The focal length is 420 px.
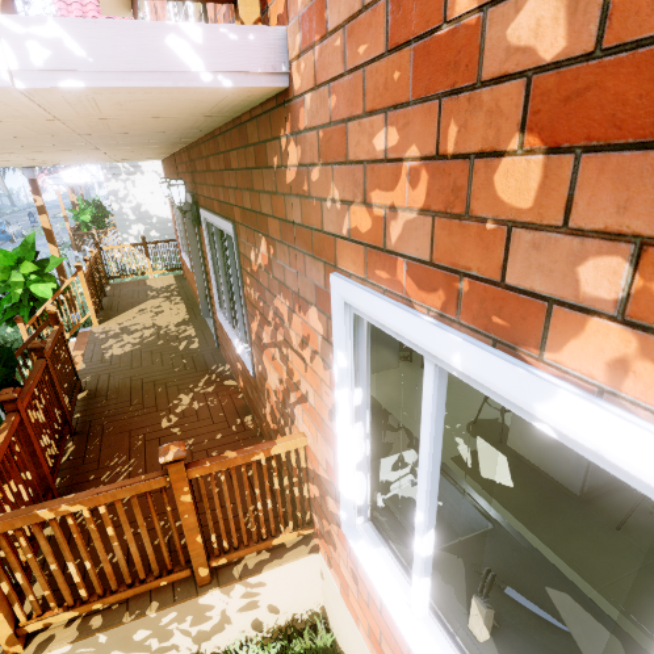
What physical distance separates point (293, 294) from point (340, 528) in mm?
1347

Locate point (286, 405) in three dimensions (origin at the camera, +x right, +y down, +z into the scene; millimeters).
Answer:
(-291, 568, 2974)

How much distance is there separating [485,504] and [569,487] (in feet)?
5.02

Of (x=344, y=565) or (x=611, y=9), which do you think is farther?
(x=344, y=565)

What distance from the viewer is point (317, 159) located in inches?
67.3

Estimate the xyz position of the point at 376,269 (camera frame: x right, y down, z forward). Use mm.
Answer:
(161, -184, 1416)

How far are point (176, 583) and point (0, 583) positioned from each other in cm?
99

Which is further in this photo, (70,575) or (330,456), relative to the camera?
(70,575)

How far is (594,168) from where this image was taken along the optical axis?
2.30ft

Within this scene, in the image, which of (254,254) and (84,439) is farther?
(84,439)

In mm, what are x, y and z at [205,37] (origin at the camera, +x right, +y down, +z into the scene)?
(-461, -1082, 1662)

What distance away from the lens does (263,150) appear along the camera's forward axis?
2.37 metres

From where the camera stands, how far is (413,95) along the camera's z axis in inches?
43.1

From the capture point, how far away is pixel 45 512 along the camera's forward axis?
2.11 m

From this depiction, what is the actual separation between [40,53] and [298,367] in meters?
1.75

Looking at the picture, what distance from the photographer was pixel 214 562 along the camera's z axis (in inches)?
104

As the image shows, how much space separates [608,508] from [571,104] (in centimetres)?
347

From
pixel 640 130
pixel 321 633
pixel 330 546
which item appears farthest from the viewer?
pixel 321 633

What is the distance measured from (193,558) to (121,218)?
18.0 metres

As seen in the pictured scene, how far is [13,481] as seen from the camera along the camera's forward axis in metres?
2.77

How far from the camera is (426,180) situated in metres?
1.10

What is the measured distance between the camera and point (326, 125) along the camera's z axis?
1581 millimetres

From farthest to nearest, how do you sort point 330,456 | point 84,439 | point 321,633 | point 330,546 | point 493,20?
point 84,439 → point 321,633 → point 330,546 → point 330,456 → point 493,20
